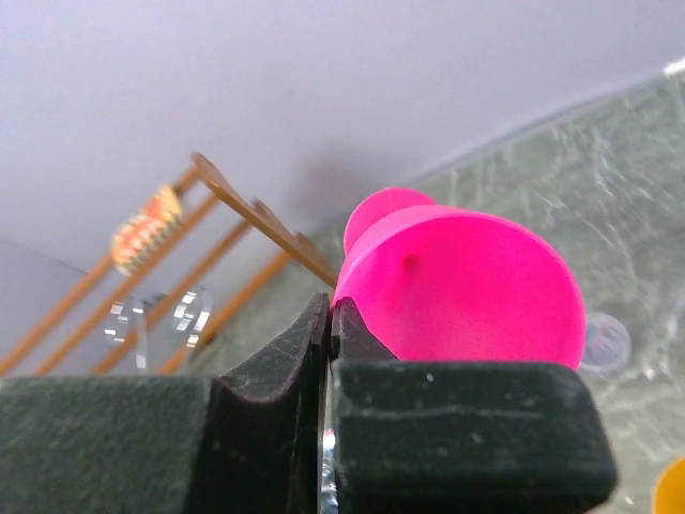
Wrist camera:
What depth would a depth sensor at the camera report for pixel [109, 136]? 65.3 cm.
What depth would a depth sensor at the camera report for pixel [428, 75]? 59.7 cm.
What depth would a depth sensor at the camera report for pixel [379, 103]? 63.1 cm.
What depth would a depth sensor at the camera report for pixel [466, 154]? 70.9 cm.
